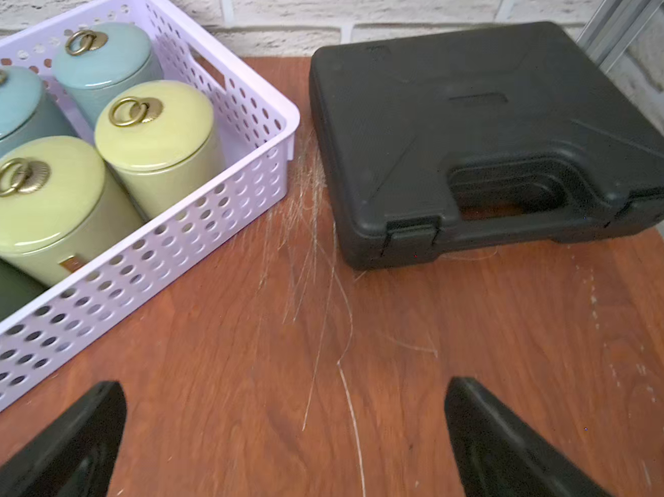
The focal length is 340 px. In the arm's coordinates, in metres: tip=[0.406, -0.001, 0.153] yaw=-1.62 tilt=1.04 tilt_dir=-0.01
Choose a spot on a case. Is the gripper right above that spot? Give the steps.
Case: pixel (484, 141)
Spot straight below the gripper: (302, 425)
Offset right in the image ≈ 0.130 m
Offset up in the image ≈ 0.160 m
Image right, in the arm's axes = (cos(yaw), sin(yaw)) = (cos(-1.62), sin(-1.62)) = (-0.049, -0.999)
Image up, in the arm's axes = (-sin(yaw), cos(yaw)) = (0.999, -0.049)
Move = offset right · image right + offset up · image up = 0.130 · (-0.049, -0.999) + 0.160 · (0.999, -0.049) = (0.153, -0.138) m
Target = tip + move = (0.406, -0.001) + (0.153, -0.138) = (0.559, -0.139) m
Distance to move = √(0.153² + (-0.138)²) = 0.206 m
Lined up (within 0.02 m)? 0.206 ≥ 0.02, so no
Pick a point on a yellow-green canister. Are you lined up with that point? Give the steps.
Yellow-green canister: pixel (51, 210)
Spot straight below the gripper: (302, 425)
Offset right in the image ≈ -0.147 m
Offset up in the image ≈ 0.098 m
Image right, in the arm's axes = (cos(yaw), sin(yaw)) = (cos(-1.62), sin(-1.62)) = (-0.049, -0.999)
Image up, in the arm's axes = (-sin(yaw), cos(yaw)) = (0.999, -0.049)
Move = offset right · image right + offset up · image up = -0.147 · (-0.049, -0.999) + 0.098 · (0.999, -0.049) = (0.105, 0.142) m
Target = tip + move = (0.406, -0.001) + (0.105, 0.142) = (0.511, 0.141) m
Distance to move = √(0.105² + 0.142²) = 0.177 m
Lined up (within 0.02 m)? 0.177 ≥ 0.02, so no
